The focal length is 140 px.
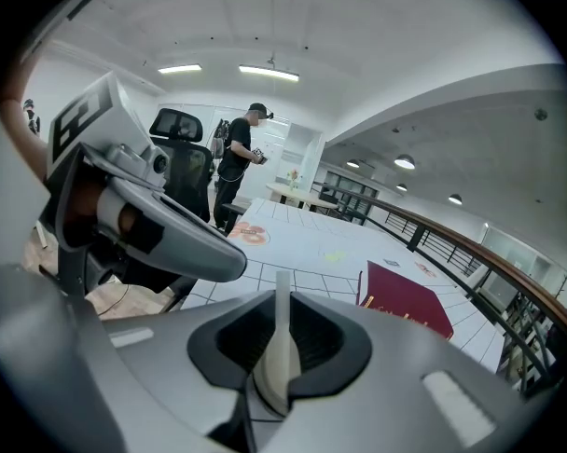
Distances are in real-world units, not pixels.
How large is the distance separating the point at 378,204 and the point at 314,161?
2763mm

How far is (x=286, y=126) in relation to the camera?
3.16m

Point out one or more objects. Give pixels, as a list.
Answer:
- straw [283, 300]

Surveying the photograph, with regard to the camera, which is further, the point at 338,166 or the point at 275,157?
the point at 338,166

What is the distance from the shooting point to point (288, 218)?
2.017 feet

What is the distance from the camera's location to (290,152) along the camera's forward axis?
11.943 feet

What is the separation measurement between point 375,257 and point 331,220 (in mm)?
370

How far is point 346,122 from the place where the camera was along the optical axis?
231.6 centimetres

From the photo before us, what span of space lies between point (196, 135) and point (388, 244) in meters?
1.36

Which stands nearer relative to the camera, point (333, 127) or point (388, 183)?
point (333, 127)

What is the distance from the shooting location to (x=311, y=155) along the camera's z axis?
3.57 m

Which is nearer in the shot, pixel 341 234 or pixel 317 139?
pixel 341 234

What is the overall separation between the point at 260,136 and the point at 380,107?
9.353ft

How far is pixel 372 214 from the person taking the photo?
6241 millimetres

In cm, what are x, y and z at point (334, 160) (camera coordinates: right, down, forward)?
(197.6, -254.9, 497.4)

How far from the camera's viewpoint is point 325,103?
9.300 feet

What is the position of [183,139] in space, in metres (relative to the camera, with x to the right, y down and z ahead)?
(-0.644, -0.556, 0.698)

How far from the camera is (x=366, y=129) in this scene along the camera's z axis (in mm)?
1855
